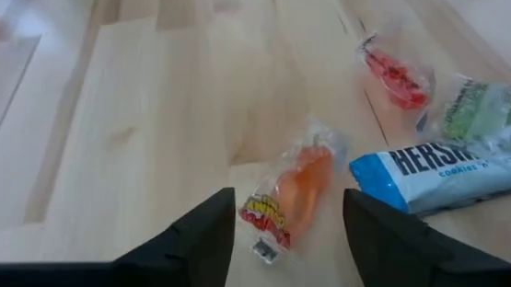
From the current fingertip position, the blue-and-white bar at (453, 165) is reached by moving 2.7 inches right, 0.3 inches up and 0.7 inches forward.
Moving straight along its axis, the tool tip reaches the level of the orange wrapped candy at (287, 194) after 0.4 inches.
